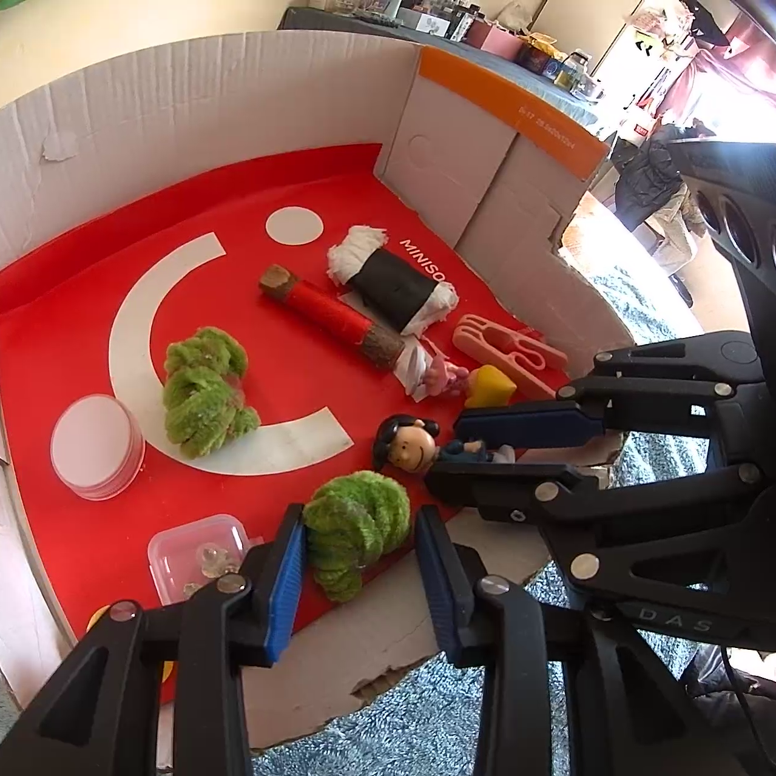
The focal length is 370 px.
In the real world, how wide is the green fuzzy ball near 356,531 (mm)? 29
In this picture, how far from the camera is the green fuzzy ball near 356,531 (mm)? 104
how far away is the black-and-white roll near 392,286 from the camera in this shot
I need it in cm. 16
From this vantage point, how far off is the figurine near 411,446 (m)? 0.14
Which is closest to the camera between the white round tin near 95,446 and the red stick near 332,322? white round tin
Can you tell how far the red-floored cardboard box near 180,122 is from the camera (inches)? 4
